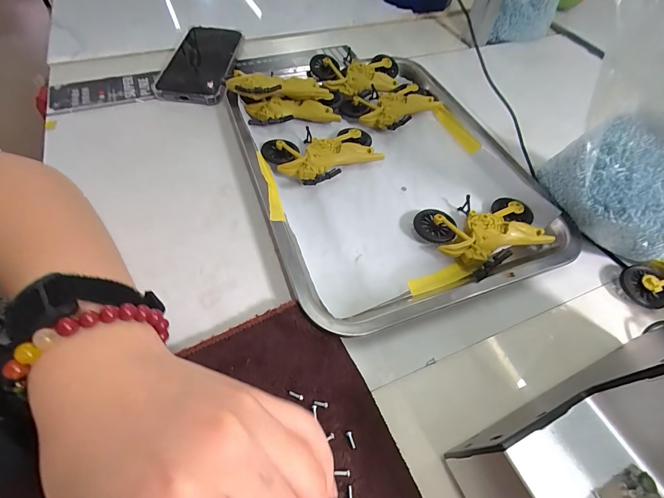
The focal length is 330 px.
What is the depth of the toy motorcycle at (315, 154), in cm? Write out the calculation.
Opposite edges: (257, 156), (384, 154)
Real size ≈ 13.1 cm
Apparent size = √((384 − 257)² + (156 − 154)²) = 127 px
Depth = focal length × real size ÷ apparent size = 330 × 13.1 ÷ 127 = 34.0 cm
